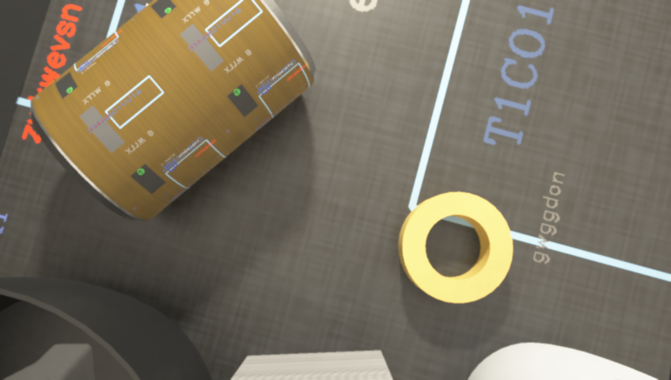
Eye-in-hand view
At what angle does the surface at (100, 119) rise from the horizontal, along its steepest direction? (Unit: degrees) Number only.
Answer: 2
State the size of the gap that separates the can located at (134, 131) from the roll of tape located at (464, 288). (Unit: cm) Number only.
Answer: 7.9
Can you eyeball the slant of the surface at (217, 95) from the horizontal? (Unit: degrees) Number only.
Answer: 38
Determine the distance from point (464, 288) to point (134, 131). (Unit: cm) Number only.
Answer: 16.8
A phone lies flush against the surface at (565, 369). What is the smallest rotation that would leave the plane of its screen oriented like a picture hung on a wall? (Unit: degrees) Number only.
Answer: 1
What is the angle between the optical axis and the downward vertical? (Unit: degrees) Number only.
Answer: 4
